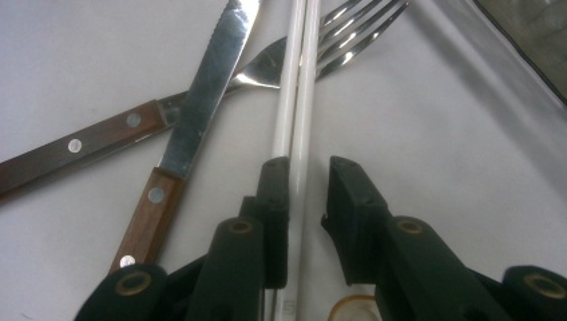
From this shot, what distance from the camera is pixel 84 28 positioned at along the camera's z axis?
0.448ft

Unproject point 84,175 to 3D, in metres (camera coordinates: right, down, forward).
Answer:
(-0.087, 0.007, 0.127)

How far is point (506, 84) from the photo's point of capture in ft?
0.382

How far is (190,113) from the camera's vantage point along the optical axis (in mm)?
119

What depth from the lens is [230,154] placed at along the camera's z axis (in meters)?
0.123

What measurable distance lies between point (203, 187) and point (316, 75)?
67mm

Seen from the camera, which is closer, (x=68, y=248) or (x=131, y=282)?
(x=131, y=282)

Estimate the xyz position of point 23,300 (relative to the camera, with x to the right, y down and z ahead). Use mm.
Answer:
(-110, 59, 122)

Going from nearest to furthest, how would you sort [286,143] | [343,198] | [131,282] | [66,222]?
1. [131,282]
2. [343,198]
3. [286,143]
4. [66,222]

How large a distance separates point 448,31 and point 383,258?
0.105 m

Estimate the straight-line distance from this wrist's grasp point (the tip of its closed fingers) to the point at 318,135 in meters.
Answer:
0.018

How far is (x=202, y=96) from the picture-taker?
4.71 inches

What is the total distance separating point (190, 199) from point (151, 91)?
5.2 cm

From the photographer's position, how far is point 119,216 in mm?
123

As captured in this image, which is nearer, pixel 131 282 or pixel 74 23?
pixel 131 282

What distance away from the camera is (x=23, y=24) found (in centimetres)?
14.0

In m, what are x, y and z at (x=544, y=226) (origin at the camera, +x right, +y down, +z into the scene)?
(0.099, 0.025, 0.109)

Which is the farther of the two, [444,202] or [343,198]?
[444,202]

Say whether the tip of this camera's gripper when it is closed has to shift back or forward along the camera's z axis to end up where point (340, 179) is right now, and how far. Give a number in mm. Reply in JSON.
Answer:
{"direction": "back", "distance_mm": 29}

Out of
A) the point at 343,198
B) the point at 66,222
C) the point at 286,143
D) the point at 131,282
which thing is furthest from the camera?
the point at 66,222

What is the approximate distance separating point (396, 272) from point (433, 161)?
7.0cm

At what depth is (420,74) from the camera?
0.394 feet

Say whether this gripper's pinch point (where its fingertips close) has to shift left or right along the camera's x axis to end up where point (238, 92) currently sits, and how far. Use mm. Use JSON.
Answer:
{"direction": "left", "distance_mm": 28}

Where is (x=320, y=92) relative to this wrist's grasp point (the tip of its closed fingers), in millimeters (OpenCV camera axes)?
(7, -35, 10)

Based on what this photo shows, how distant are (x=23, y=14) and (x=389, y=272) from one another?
0.634ft

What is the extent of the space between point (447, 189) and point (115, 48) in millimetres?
157

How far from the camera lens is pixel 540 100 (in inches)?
4.51
